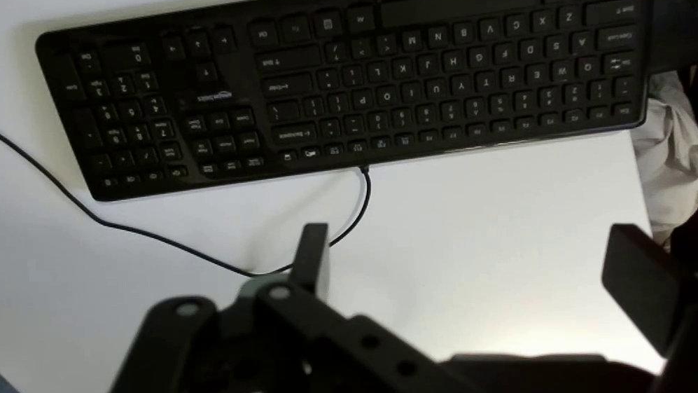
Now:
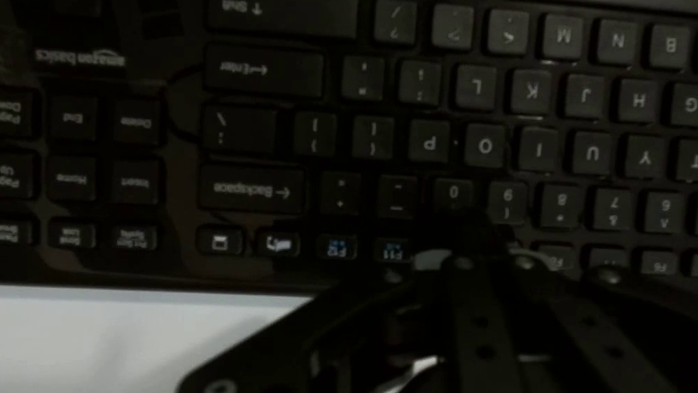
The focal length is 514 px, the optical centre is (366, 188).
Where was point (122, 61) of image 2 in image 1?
[230, 94]
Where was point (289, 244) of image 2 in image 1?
[314, 152]
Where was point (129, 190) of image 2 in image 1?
[247, 144]
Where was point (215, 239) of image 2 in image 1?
[285, 156]
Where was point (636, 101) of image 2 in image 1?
[452, 61]
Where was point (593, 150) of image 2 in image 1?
[436, 87]
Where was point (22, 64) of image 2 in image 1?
[194, 104]
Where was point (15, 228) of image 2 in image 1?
[210, 166]
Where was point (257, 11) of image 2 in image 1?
[277, 62]
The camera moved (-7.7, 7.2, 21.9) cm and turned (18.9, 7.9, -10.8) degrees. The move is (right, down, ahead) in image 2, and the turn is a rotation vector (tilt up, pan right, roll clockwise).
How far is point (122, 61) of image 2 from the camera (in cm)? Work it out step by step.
In image 1: (230, 94)
Lens distortion: small
Corrected for the turn = (230, 94) rotated by (-18.9, -7.9, 10.8) degrees = (158, 232)
Parallax in y = 232 - 61 = 171 px
Pixels from centre = 232 - 188 = 44 px
Depth = (focal length · move down - pixels from centre · move ahead) / parallax = (514 · 7.2 - 44 · 21.9) / 171 = (3700.8 - 963.6) / 171 = 2737.2 / 171 = 16.0 cm
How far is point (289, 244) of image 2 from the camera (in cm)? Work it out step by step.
In image 1: (314, 152)
Lens distortion: small
Corrected for the turn = (314, 152) rotated by (-18.9, -7.9, 10.8) degrees = (230, 308)
Parallax in y = 308 - 244 = 64 px
Pixels from centre = 308 - 188 = 120 px
Depth = (focal length · move down - pixels from centre · move ahead) / parallax = (514 · 7.2 - 120 · 21.9) / 64 = (3700.8 - 2628) / 64 = 1072.8 / 64 = 16.8 cm
